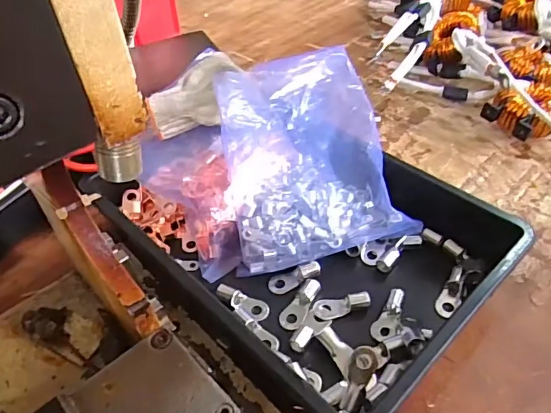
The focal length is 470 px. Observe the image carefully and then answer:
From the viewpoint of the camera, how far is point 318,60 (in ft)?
1.62

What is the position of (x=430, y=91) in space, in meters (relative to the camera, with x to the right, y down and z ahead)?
(0.220, -0.164, 0.671)

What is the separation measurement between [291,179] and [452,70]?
333 millimetres

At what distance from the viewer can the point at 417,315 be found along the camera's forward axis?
0.41 m

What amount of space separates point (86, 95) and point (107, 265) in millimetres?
225

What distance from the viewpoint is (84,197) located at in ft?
1.07

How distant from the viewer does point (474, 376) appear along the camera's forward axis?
1.255 ft

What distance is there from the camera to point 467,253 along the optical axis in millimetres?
459

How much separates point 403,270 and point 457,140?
0.23 metres

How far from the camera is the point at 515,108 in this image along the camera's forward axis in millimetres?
561

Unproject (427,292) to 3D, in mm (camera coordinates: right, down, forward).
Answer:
(138, 78, 430)

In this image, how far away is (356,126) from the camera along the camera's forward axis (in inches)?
19.14

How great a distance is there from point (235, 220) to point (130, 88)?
32.0cm

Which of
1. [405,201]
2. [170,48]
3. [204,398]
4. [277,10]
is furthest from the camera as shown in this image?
[277,10]

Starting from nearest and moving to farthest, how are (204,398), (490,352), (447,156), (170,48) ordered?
(204,398) < (490,352) < (447,156) < (170,48)

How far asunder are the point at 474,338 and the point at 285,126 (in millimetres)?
257

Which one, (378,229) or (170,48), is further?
(170,48)

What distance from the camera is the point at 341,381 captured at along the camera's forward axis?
0.37 m

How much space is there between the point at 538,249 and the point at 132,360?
1.262 ft

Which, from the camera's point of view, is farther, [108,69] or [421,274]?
[421,274]

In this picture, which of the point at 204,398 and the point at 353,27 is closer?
the point at 204,398

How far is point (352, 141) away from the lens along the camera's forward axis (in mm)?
484

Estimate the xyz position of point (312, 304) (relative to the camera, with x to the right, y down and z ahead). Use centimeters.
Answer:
(3.3, 9.0, 43.0)
